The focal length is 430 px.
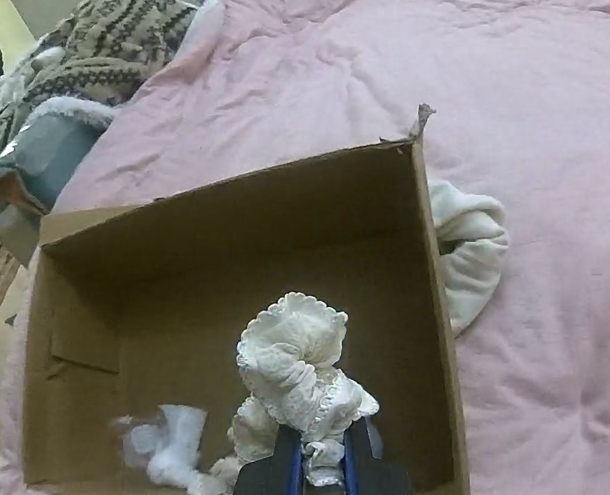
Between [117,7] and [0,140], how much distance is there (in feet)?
1.422

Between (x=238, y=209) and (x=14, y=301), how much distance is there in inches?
81.24

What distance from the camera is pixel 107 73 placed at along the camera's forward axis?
714 mm

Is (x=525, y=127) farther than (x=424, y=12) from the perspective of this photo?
No

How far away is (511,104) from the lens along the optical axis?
0.488 metres

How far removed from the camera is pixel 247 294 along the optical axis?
0.330 meters

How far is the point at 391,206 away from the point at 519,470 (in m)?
0.188

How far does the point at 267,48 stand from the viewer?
973 millimetres

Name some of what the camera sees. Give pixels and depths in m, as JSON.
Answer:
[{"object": "white cloth", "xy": [472, 244], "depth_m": 0.298}, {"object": "white lacy scrunchie", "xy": [299, 354], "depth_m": 0.111}]

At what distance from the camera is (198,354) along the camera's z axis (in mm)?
324

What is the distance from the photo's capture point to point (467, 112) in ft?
1.642

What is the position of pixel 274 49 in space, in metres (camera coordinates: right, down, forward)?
(-0.076, -0.487, 0.960)

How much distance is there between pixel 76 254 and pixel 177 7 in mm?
932

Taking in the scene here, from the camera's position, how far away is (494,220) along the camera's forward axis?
0.313 m

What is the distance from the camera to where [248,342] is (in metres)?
0.114

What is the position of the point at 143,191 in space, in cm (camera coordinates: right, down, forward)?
(-23.7, -8.9, 59.7)

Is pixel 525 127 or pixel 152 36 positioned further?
pixel 152 36

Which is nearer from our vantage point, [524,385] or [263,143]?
[524,385]
